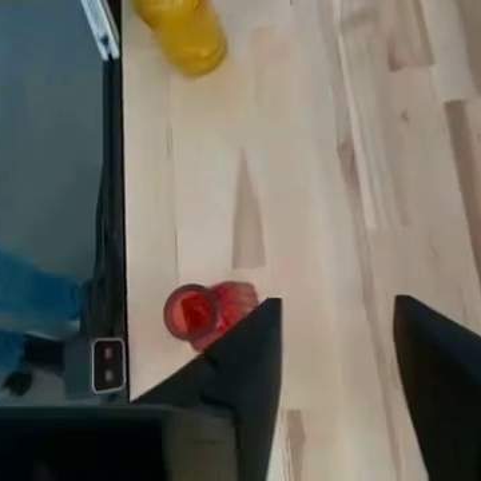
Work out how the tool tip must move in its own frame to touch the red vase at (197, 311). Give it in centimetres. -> Measured from the fingertips in the end effector's frame, the red vase at (197, 311) lies 7.7 centimetres to the left, 8.8 centimetres down and 15.5 centimetres forward.
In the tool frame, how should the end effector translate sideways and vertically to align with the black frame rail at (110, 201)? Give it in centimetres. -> Move the gripper 19.7 centimetres to the left and 5.7 centimetres down.
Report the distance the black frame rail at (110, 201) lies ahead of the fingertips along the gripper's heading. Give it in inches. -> The black frame rail at (110, 201): 12.5 inches.
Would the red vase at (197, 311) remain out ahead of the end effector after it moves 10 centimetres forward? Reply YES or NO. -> YES
